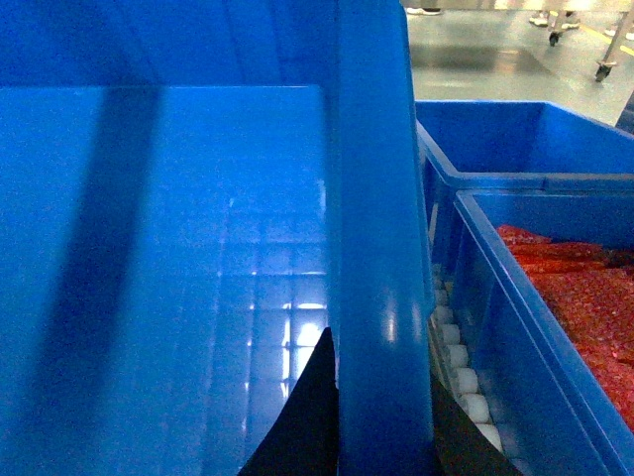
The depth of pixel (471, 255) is 45.0cm.
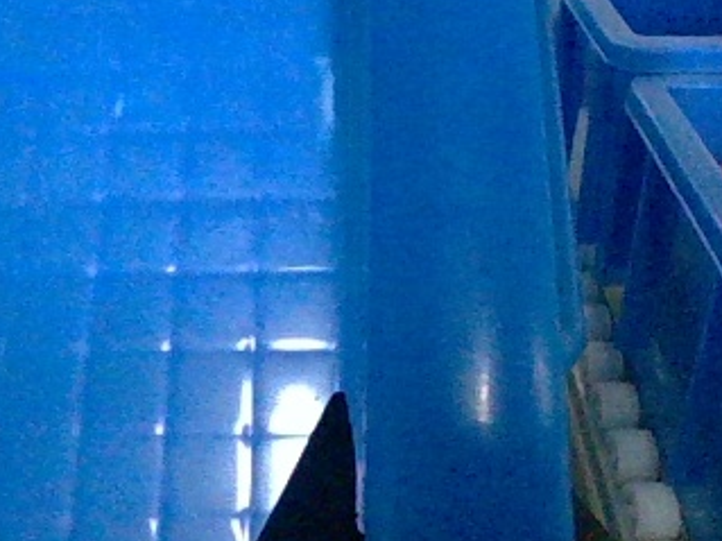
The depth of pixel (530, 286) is 7.7cm.
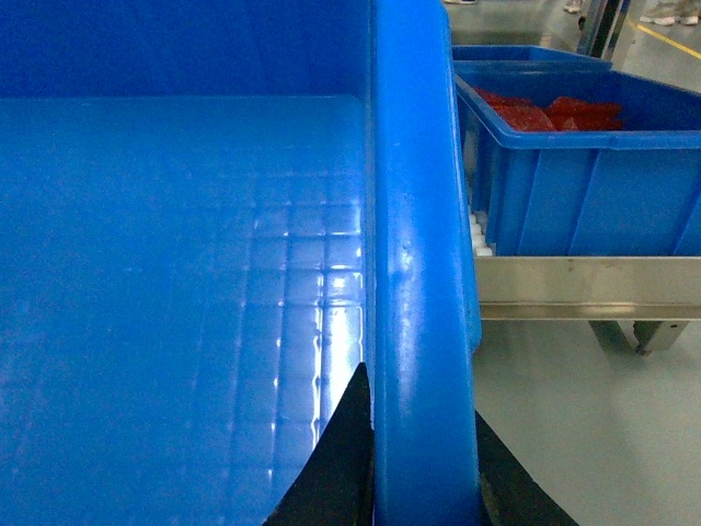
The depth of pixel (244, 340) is 23.1cm.
